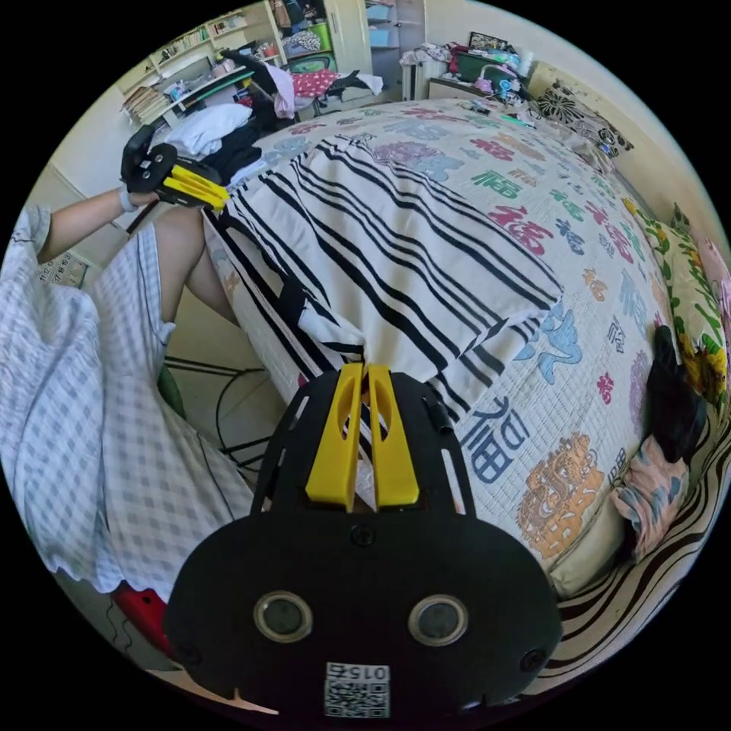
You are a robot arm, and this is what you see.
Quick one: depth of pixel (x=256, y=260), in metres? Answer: 0.276 metres
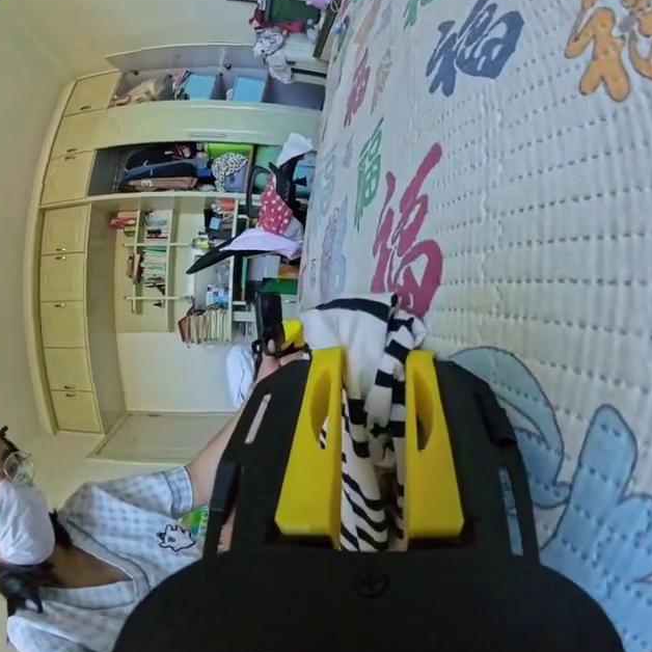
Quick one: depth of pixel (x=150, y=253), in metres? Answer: 2.658 metres
